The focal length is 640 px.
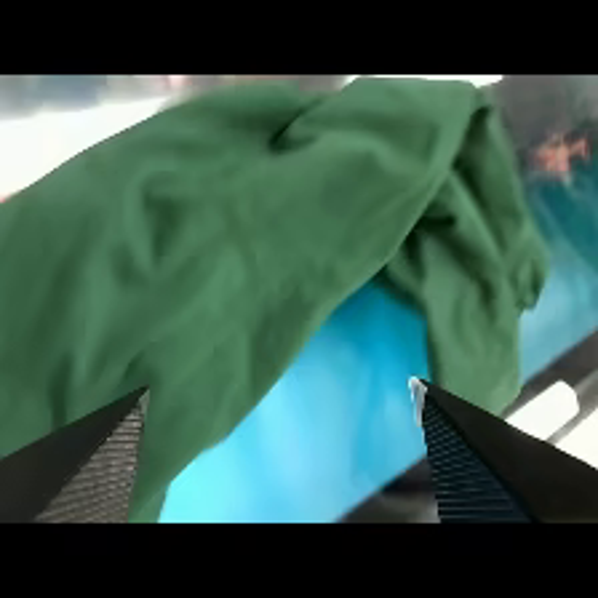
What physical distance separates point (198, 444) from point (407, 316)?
0.23 meters

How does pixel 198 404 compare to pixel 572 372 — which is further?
pixel 572 372

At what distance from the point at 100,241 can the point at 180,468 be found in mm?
124

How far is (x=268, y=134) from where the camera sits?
1.324 feet

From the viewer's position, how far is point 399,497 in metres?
0.50

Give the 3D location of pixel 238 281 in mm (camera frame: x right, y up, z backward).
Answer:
(-23, 16, -376)

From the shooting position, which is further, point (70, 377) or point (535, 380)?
point (535, 380)

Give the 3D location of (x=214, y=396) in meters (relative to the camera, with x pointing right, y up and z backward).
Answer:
(-0.035, -0.048, -0.351)

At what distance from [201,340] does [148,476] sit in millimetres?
80

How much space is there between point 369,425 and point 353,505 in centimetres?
6.0

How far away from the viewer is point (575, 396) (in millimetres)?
647

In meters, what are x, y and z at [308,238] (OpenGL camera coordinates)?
(0.019, 0.044, -0.400)

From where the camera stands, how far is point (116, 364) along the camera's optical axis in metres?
0.33

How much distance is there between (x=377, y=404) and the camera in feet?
1.59

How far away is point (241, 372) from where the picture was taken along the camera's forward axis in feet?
1.21

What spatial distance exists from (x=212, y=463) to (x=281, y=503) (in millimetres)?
65

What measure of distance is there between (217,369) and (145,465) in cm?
6.9

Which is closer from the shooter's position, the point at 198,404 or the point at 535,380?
the point at 198,404

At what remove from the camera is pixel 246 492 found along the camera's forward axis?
413mm

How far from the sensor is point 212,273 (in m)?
0.36

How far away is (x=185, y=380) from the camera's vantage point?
341 mm
